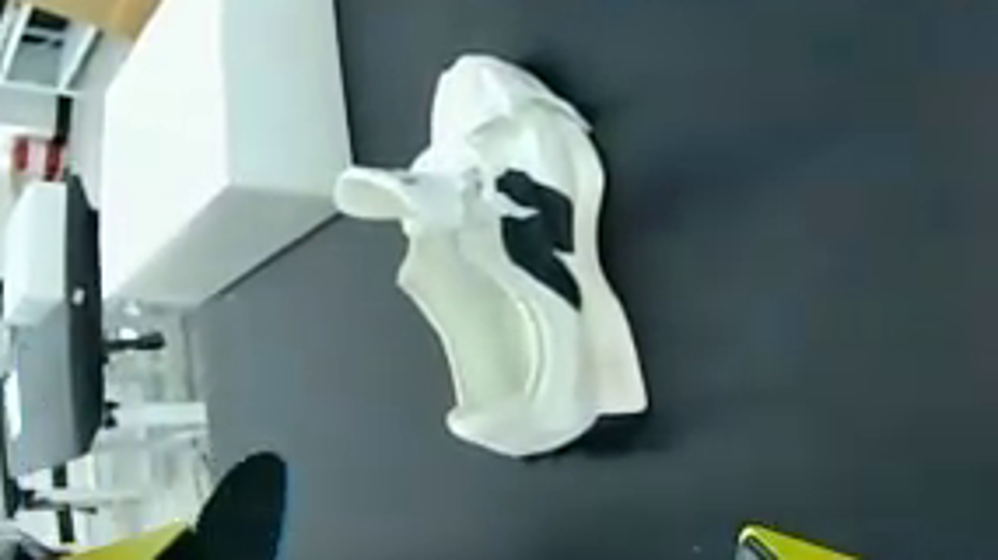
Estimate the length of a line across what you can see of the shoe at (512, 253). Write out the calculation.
Actual span ≈ 13.3 cm
Endpoints: (414, 302), (596, 212)
Span in pixels = sqrt((596 - 414)^2 + (302 - 212)^2) = 203 px
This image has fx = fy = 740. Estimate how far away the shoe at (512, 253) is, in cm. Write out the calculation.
Depth = focal length * actual span / span in pixels = 740 * 13.3 / 203 = 48.5 cm
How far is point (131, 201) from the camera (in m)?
0.790
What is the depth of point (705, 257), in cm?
43.7
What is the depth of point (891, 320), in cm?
35.1
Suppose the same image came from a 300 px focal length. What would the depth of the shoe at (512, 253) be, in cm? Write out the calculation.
Depth = focal length * actual span / span in pixels = 300 * 13.3 / 203 = 19.7 cm
